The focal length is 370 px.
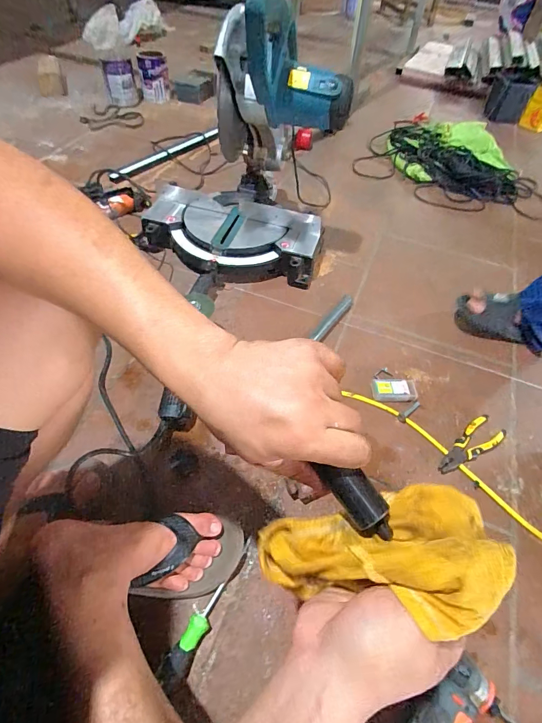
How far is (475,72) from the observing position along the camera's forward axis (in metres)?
2.063

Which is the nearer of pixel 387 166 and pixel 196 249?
pixel 196 249

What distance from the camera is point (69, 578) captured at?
0.425 m

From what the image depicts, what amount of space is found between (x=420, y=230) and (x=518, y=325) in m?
0.469

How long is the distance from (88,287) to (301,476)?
0.693ft

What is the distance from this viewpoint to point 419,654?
0.709 ft

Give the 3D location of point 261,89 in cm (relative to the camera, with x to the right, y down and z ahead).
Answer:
(-1.9, -55.0, 76.9)

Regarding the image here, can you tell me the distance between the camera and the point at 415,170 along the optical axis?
140.9 cm

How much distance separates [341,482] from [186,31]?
2782 mm

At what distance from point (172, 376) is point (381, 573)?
196 millimetres

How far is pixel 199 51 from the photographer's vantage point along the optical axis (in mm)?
2152

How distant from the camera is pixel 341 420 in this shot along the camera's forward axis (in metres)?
0.268

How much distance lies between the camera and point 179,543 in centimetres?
52.4

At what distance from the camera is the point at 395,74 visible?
2137 mm

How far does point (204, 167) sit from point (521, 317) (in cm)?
112.0

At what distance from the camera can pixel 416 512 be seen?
280mm

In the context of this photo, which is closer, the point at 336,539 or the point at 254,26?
the point at 336,539

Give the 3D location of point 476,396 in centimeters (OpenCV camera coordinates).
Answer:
(44.7, 7.7, 79.8)

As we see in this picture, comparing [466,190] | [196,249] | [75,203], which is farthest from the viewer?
[466,190]

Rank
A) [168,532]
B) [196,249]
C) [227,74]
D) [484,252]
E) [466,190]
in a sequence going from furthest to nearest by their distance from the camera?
1. [466,190]
2. [484,252]
3. [196,249]
4. [227,74]
5. [168,532]

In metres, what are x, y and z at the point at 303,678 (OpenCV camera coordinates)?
(0.020, 0.199, 0.228)

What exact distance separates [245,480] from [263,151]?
0.843m
